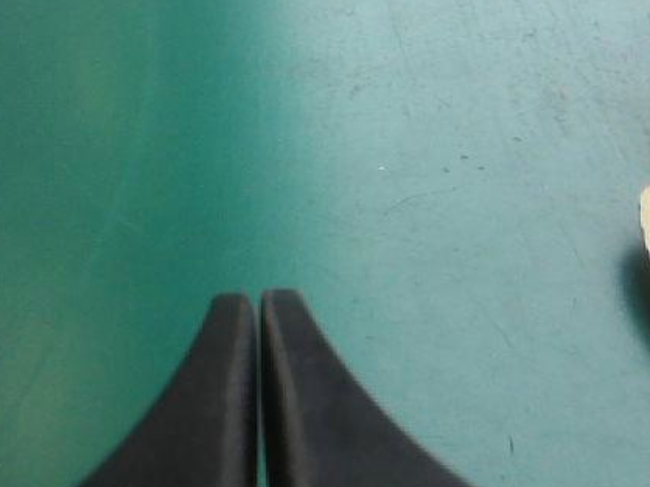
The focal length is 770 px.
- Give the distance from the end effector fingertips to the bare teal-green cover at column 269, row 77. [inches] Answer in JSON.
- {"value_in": 12.7}
